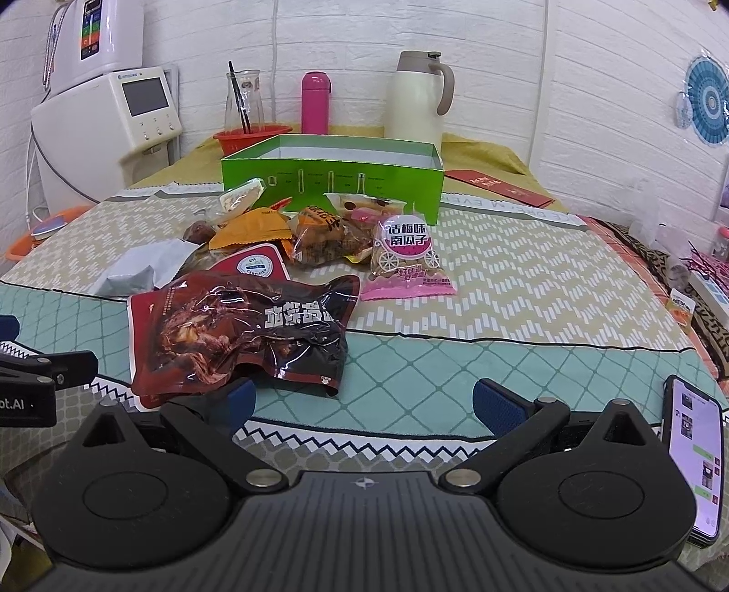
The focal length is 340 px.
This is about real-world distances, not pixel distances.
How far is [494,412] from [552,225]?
0.43 metres

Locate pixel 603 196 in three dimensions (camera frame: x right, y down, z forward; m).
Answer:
(0.683, -0.287, 0.773)

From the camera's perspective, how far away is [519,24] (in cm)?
56.3

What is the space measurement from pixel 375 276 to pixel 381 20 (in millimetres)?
716

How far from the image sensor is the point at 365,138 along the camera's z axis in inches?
20.99

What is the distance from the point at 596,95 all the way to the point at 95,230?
111.5 cm

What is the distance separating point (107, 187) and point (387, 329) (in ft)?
2.72

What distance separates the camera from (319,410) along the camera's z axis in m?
0.18

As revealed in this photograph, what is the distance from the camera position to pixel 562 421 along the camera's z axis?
0.08 m

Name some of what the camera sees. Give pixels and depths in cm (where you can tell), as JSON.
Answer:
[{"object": "silver-white packet", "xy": [136, 267], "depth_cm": 23.9}, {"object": "phone", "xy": [694, 460]}, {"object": "open green box", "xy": [333, 181], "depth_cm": 38.0}, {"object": "dark red meat pouch", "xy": [242, 327], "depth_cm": 19.9}, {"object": "pink seed bag", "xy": [406, 258], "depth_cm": 27.0}]

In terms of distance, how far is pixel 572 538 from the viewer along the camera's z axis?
3.4cm

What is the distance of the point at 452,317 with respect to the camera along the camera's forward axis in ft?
0.84

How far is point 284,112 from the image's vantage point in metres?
0.75

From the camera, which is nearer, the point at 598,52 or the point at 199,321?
the point at 199,321

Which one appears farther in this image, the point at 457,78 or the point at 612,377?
the point at 457,78

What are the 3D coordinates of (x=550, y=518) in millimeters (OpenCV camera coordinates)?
(29, 35, 39)

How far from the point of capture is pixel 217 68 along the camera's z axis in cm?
68.1
